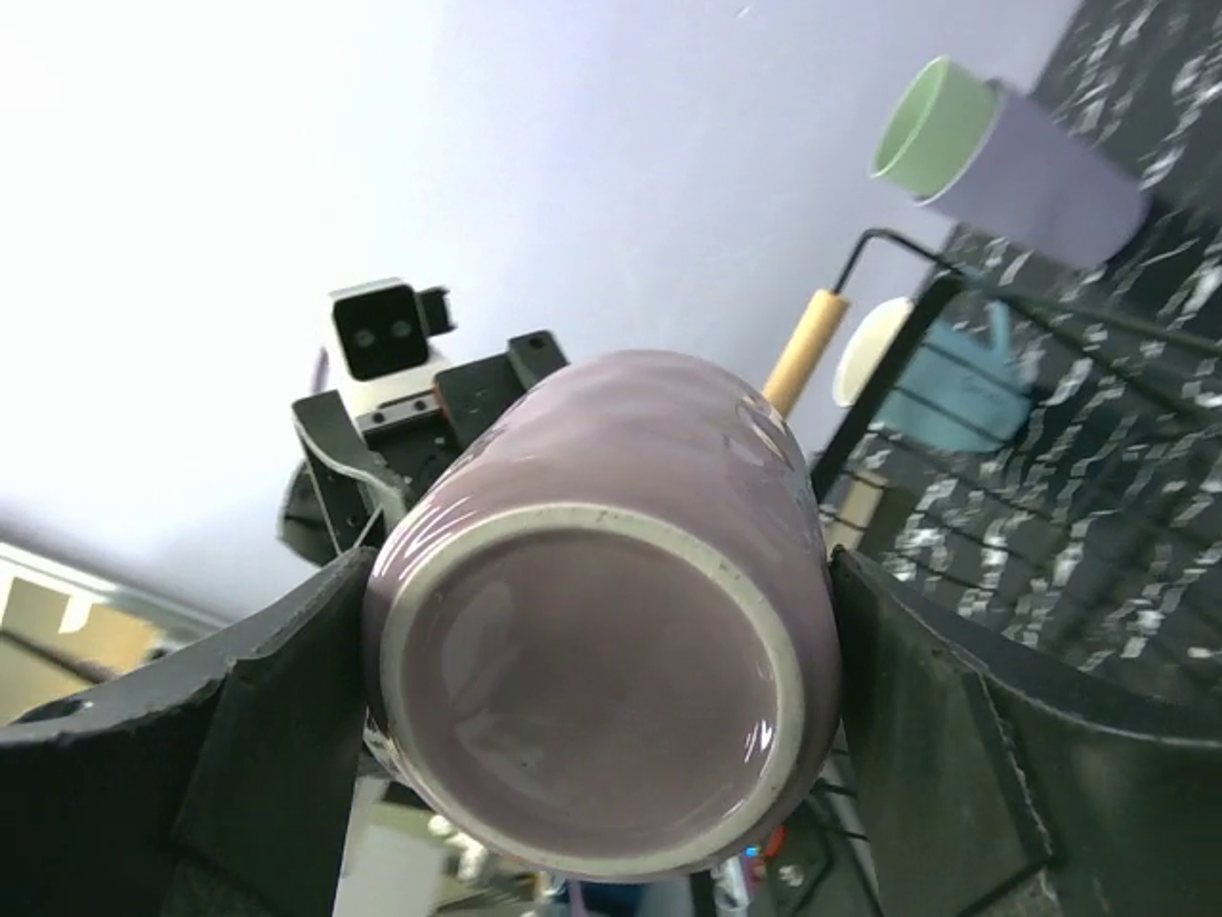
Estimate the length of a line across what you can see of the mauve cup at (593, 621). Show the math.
Physical size ≈ 7.3 cm
Edges: (365, 653), (826, 590)
Apparent size = √((826 − 365)² + (653 − 590)²) = 465 px
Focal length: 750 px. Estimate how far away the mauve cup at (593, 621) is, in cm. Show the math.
Depth = focal length × physical size ÷ apparent size = 750 × 7.3 ÷ 465 = 11.8 cm
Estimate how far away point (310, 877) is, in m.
0.101
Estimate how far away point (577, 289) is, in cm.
77.9
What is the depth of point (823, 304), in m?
0.384
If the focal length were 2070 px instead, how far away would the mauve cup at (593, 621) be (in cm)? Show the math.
Depth = focal length × physical size ÷ apparent size = 2070 × 7.3 ÷ 465 = 32.5 cm
